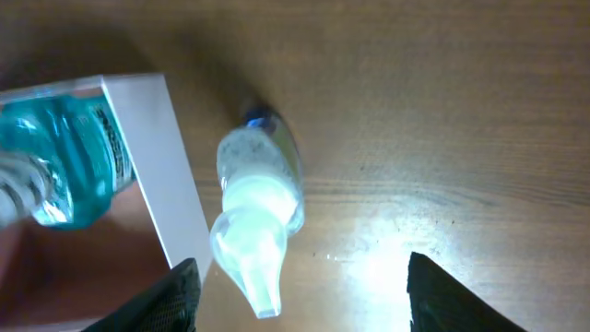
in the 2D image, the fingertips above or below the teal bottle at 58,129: below
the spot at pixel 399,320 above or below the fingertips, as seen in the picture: below
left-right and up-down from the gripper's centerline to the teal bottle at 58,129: left 122 millimeters, up 24 millimeters
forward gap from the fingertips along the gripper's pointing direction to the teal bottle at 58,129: 75 millimeters
